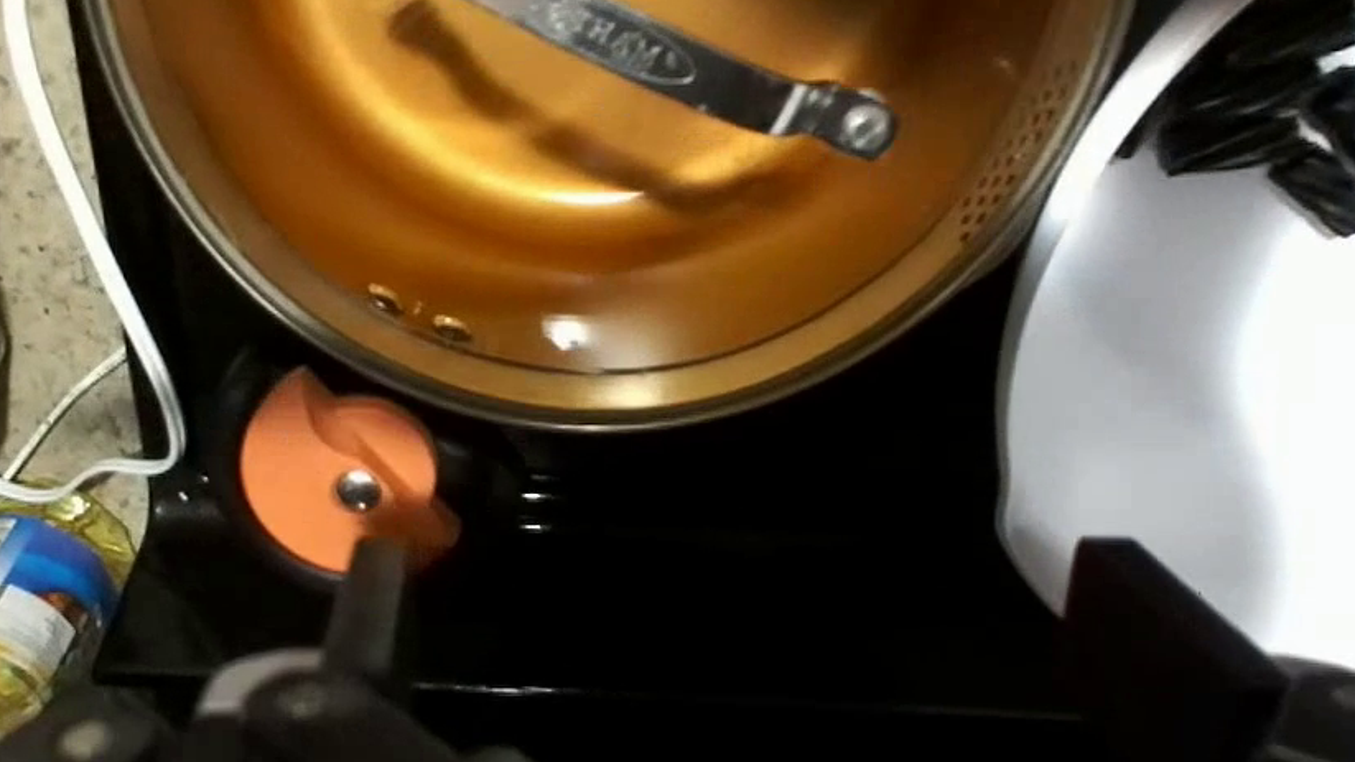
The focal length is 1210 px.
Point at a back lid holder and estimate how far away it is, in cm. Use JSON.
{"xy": [318, 468], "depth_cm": 31.0}
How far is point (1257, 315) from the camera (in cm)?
43.8
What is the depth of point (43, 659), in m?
0.510
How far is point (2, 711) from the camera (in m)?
0.500
